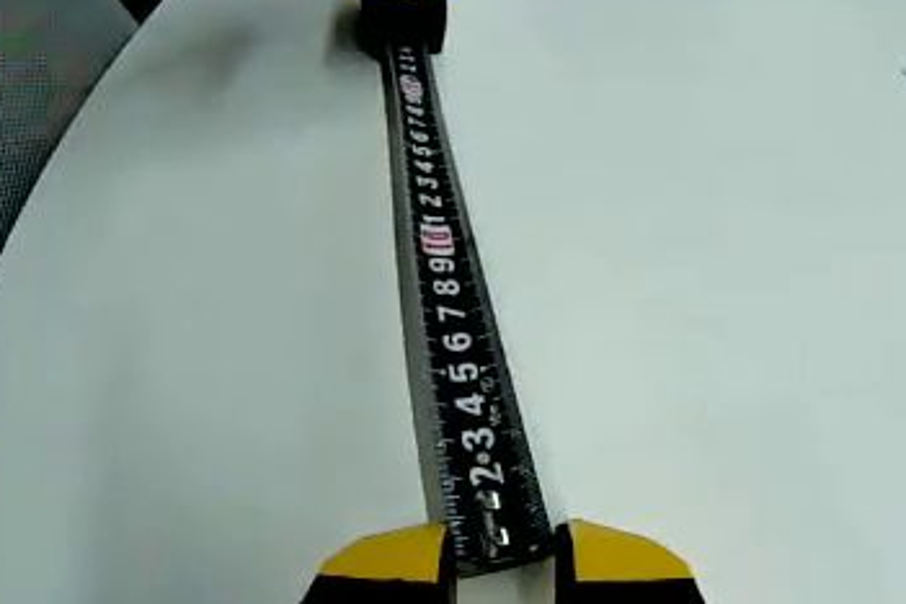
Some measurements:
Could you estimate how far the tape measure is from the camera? 13.9 cm
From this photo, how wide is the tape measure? 2.5 cm
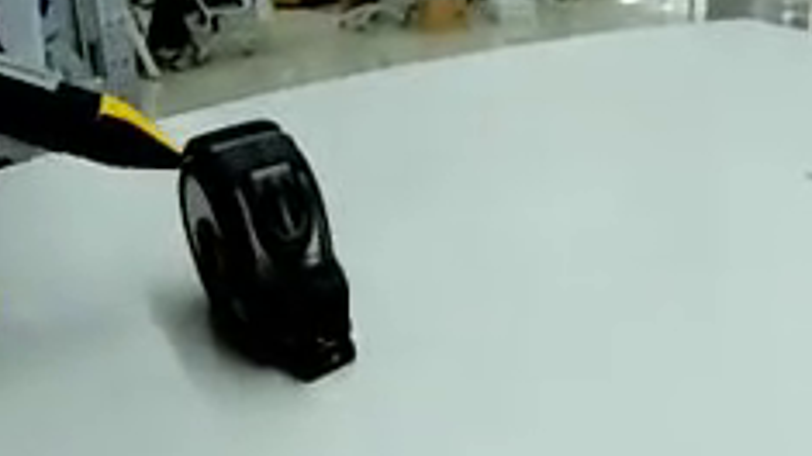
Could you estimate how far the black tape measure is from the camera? 27.4 cm
